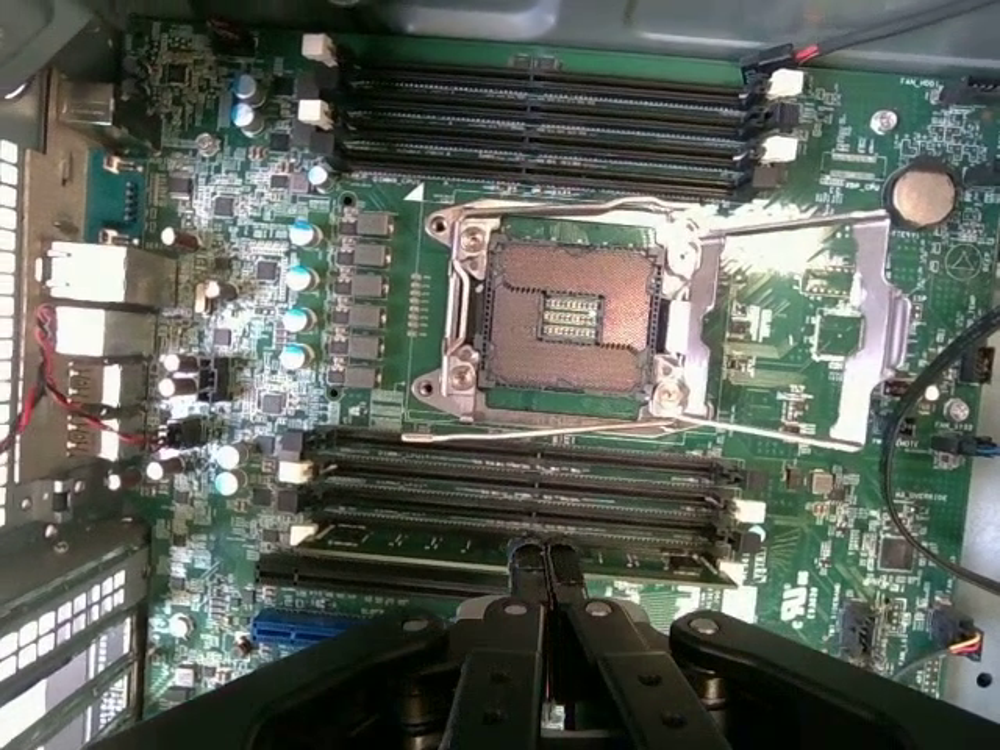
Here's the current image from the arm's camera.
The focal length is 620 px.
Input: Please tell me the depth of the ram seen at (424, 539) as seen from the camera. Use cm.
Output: 21.0 centimeters
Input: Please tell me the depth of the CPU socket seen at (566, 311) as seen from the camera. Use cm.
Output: 21.0 centimeters
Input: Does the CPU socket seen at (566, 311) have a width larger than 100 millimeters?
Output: No
